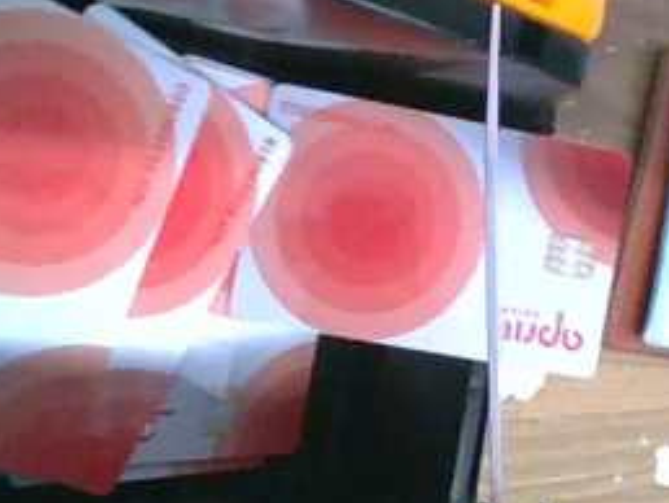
[request] Depth reading at the spot at (226,55)? (Unit: centimetres) A rough figure will do. Answer in JSON.
[reply] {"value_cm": 23}
[request] Give the depth of the spot at (167,260) relative to the camera. (Unit: centimetres) A rough figure will do. Answer in JSON.
[reply] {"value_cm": 22}
[request] Calculate the distance from the spot at (361,307) to the spot at (32,436). (Unit: centimetres) A rough figure will do. Answer in JSON.
[reply] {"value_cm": 7}
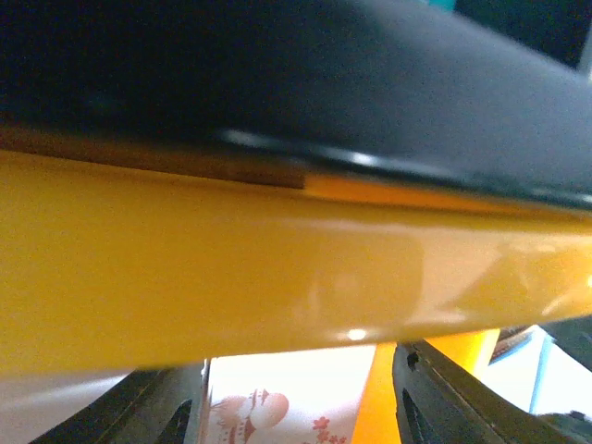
[request] Depth reading at the spot at (468,368)? (Unit: centimetres) A rough figure will do. Answer in JSON.
[reply] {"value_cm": 11}
[request] Give the depth of the spot at (447,413) relative to the camera. (Unit: centimetres) A rough figure will do. Answer in JSON.
[reply] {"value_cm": 7}
[request] Calculate the distance from the spot at (590,320) to the spot at (124,387). (Unit: centimetres) A rough figure will do. Answer in JSON.
[reply] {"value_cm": 14}
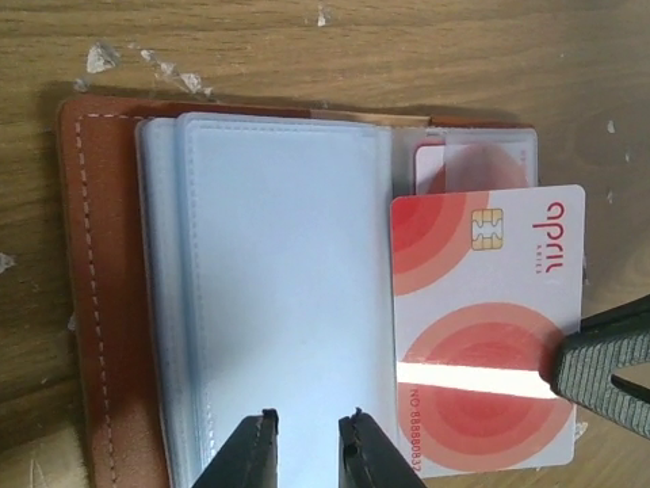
[request] Depth reading at the spot at (109,42)? (Unit: centimetres) A rough figure will do. Answer in JSON.
[reply] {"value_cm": 10}
[request] Give the depth of the spot at (271,10) relative to the camera. (Unit: centimetres) A rough figure will do. Answer in JSON.
[reply] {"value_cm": 13}
[request] Calculate the distance from the spot at (375,212) to the spot at (469,136). (Unit: centimetres) A rough figure will do. Answer in JSON.
[reply] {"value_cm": 4}
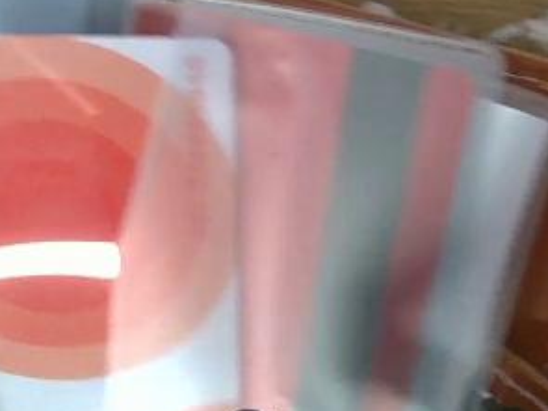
[request] Depth reading at the spot at (346,114)? (Unit: centimetres) A rough figure will do. Answer in JSON.
[reply] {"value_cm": 10}
[request] Give the depth of the spot at (108,101) relative to the camera. (Unit: centimetres) A rough figure will do. Answer in JSON.
[reply] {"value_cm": 11}
[request] Calculate the distance from the spot at (116,10) to the spot at (108,101). (Unit: centimetres) A rough figure will do. Answer in JSON.
[reply] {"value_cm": 2}
